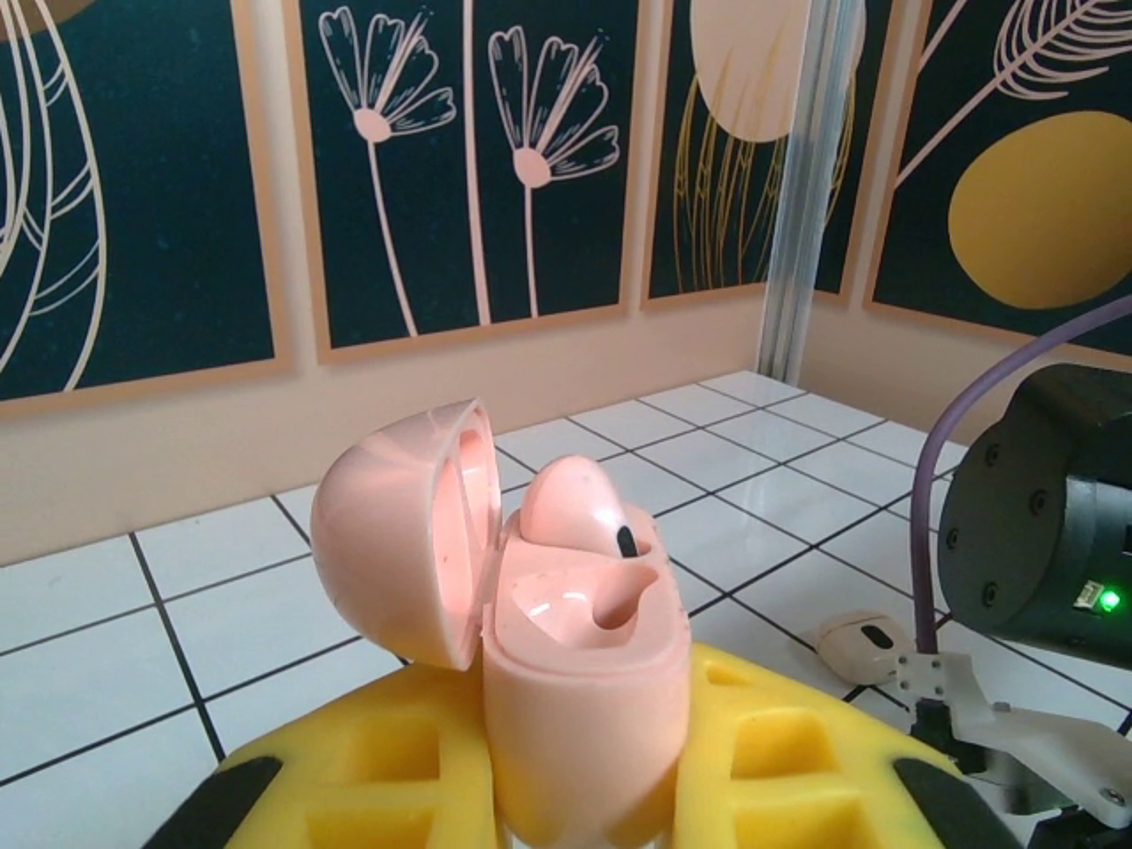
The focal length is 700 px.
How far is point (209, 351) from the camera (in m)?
0.50
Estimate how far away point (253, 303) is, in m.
0.50
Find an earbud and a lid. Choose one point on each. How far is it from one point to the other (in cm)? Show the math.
Earbud: pixel (572, 508), depth ≈ 8.5 cm
Lid: pixel (407, 504), depth ≈ 6.8 cm
Difference in the image plane ≈ 1.6 cm
Depth difference = 8.5 − 6.8 = 1.7 cm
Distance = √(difference in the image plane² + depth difference²) = √(1.6² + 1.7²) = 2.3 cm
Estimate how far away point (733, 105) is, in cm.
74.0
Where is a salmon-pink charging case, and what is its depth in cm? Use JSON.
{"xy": [584, 632], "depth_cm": 7.5}
